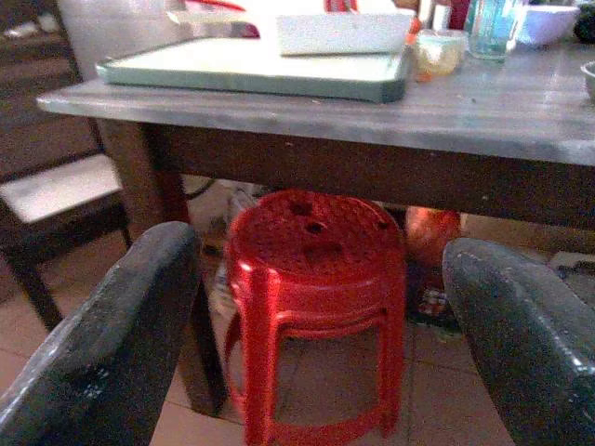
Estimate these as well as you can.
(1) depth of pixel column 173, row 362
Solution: 82 millimetres.
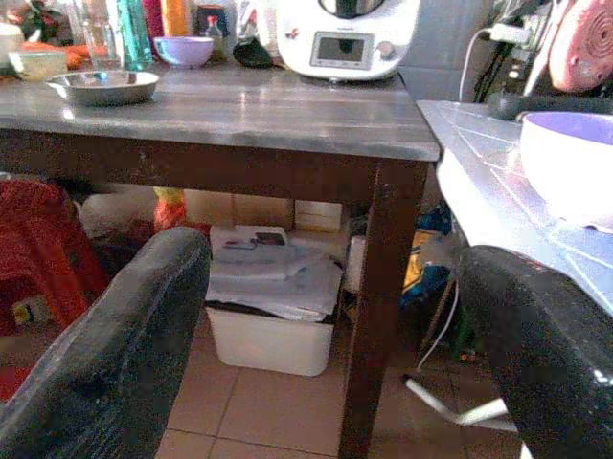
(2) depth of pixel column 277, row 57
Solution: 1009 millimetres.
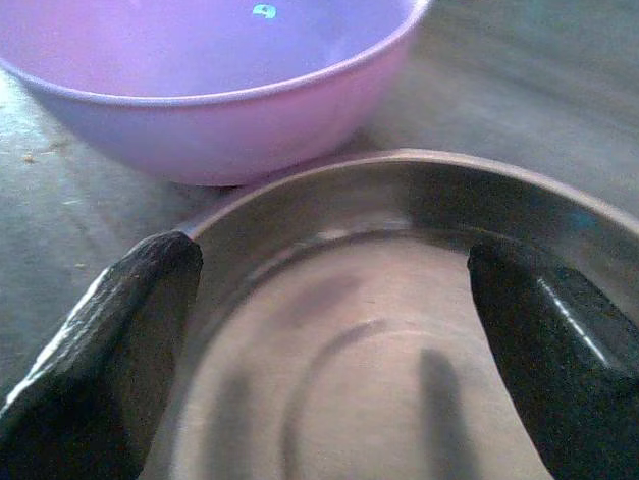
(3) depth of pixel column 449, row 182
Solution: 134 millimetres.
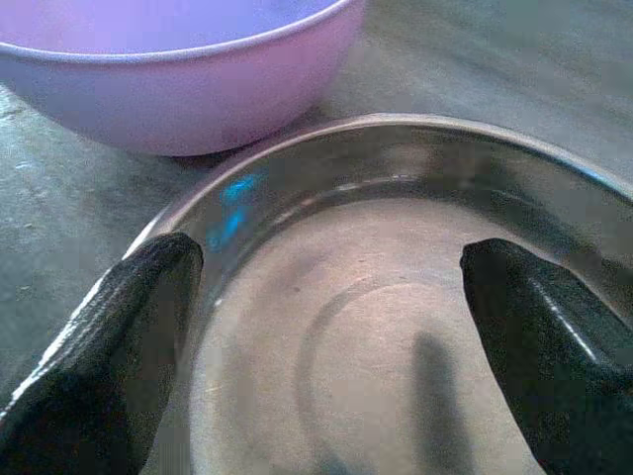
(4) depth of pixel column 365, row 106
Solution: 182 millimetres.
